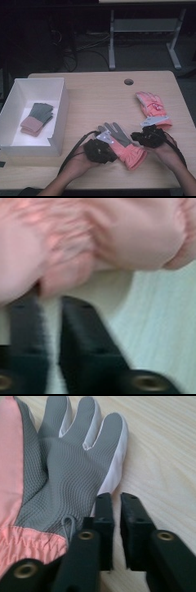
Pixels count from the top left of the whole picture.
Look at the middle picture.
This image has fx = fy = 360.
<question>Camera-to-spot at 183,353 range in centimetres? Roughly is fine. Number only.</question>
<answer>16</answer>
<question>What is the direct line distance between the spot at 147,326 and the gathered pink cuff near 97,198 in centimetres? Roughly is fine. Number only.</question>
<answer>6</answer>
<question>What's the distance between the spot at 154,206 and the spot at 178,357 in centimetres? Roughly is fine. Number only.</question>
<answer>7</answer>
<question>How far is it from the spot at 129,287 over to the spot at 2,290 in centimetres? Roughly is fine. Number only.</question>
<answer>8</answer>
